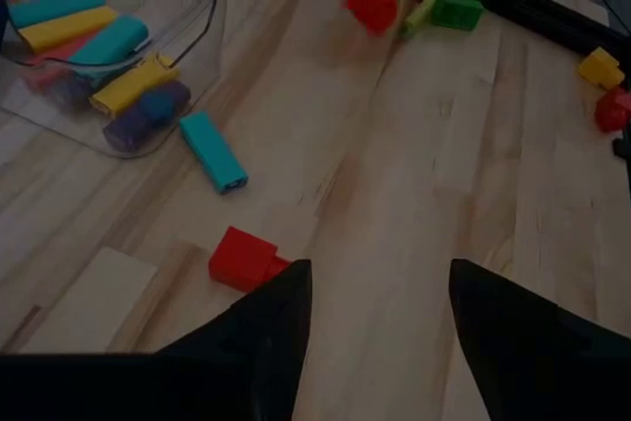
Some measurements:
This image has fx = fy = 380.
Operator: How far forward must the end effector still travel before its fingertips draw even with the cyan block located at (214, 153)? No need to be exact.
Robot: 8 inches forward.
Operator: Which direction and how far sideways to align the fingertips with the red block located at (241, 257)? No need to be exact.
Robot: 3 inches left to line up with the red block located at (241, 257).
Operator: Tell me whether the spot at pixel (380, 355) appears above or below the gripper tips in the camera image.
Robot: The spot at pixel (380, 355) appears below the gripper tips in the camera image.
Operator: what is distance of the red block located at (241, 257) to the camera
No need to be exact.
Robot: I'd estimate 10 inches.
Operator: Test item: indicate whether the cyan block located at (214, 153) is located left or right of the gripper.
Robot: I'm going with left.
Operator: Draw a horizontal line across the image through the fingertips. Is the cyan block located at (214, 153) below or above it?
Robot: The cyan block located at (214, 153) appears above the fingertips in the image.
